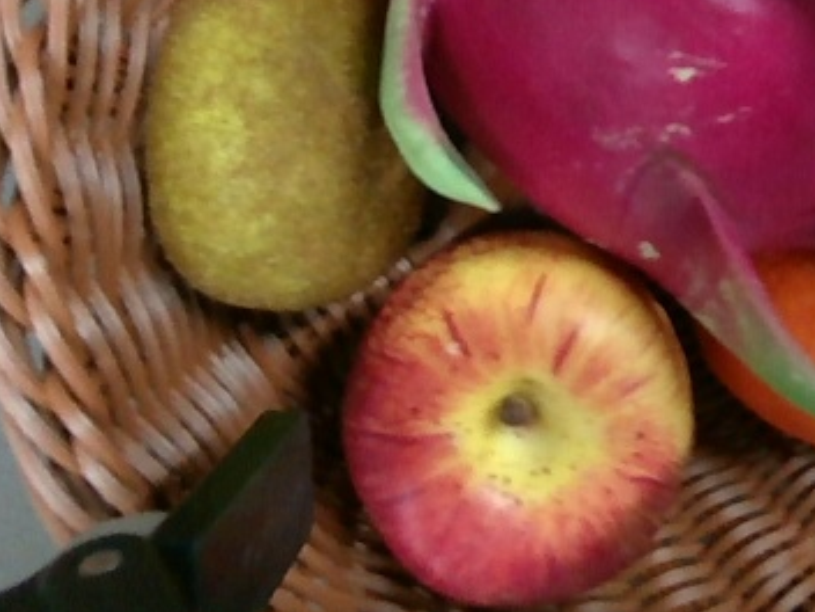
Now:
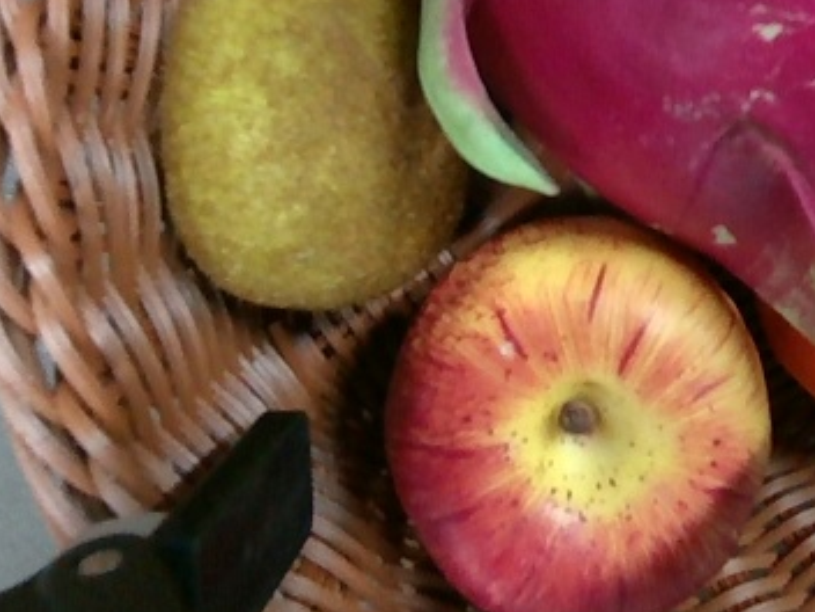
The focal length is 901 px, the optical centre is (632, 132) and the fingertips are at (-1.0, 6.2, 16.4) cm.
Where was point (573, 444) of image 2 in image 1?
[512, 435]
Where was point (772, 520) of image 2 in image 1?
[701, 513]
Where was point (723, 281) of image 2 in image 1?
[653, 290]
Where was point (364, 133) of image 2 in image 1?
[330, 152]
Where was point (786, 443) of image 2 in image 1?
[716, 444]
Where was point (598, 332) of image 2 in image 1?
[536, 335]
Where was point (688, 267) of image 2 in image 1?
[620, 278]
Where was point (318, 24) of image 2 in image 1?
[291, 54]
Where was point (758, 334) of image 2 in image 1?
[688, 339]
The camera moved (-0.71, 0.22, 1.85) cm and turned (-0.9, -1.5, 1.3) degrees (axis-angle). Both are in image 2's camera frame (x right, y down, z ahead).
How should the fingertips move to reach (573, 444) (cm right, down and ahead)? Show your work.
In image 1: (512, 435)
Lens distortion: small
Without the rotation = (512, 435) rotated by (0.9, 1.5, -1.3) degrees = (543, 421)
Disparity in x = 543 - 573 = -30 px
Pixels from centre = 543 - 632 = -89 px
Depth = (focal length × move right - pixels from centre × move ahead) / disparity = (901 × (-0.71) - (-89) × 1.85) / (-30) = (-639.71 - (-164.65)) / (-30) = -475.06 / (-30) = 15.8 cm
Right of the camera = (x - centre x) × depth / focal length = (573 - 632) × 15.8 / 901 = -1.0 cm
Down from the camera = (y - centre y) × depth / focal length = (444 - 132) × 15.8 / 901 = 5.5 cm
From the fingertips = (right, down, depth) - fingertips = (-1.0, 5.5, 15.8) - (-1.0, 6.2, 16.4) = (0.0, -0.7, -0.6) cm
Is that point where the fingertips would close? yes
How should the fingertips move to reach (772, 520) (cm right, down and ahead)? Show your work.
In image 1: (701, 513)
Lens distortion: small
Without the rotation = (701, 513) rotated by (0.9, 1.5, -1.3) degrees = (733, 495)
Disparity in x = 733 - 772 = -39 px
Pixels from centre = 733 - 632 = 101 px
Depth = (focal length × move right - pixels from centre × move ahead) / disparity = (901 × (-0.71) - 101 × 1.85) / (-39) = (-639.71 - 186.85) / (-39) = -826.56 / (-39) = 21.2 cm
Right of the camera = (x - centre x) × depth / focal length = (772 - 632) × 21.2 / 901 = 3.3 cm
Down from the camera = (y - centre y) × depth / focal length = (520 - 132) × 21.2 / 901 = 9.1 cm
From the fingertips = (right, down, depth) - fingertips = (3.3, 9.1, 21.2) - (-1.0, 6.2, 16.4) = (4.3, 2.9, 4.8) cm
Is that point where the fingertips would close? no
